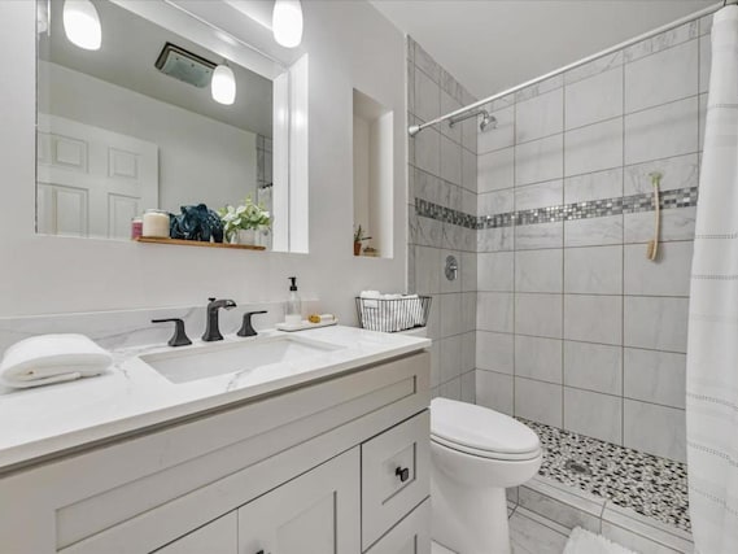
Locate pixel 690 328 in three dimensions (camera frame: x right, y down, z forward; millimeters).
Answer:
(1125, 183, 1272)

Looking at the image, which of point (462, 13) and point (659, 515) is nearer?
point (659, 515)

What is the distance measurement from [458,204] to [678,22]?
124cm

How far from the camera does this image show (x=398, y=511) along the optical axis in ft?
3.00

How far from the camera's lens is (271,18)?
1.27m

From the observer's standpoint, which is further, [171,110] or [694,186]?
[694,186]

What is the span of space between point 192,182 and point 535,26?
1.88 meters

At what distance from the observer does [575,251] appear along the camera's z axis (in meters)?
2.18

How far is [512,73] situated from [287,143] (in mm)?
1705

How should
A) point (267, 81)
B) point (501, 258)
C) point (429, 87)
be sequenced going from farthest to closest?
point (501, 258) → point (429, 87) → point (267, 81)

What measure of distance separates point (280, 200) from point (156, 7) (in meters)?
0.69

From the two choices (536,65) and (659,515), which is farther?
(536,65)

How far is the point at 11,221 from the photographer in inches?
29.2

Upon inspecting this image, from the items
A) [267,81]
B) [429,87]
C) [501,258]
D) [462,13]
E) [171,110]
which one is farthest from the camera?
[501,258]

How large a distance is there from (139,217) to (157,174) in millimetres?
156

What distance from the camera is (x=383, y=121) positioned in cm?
182

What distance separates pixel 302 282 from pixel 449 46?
5.34 ft

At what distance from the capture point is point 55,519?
402 millimetres

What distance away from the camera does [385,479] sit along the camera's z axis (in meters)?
0.87

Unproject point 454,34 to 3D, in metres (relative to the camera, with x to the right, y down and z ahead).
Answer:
(0.45, -1.30, 1.88)

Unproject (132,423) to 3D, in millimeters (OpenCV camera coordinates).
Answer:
(-320, 198, 453)

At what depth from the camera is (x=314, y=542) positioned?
70cm

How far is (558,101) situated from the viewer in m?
2.26
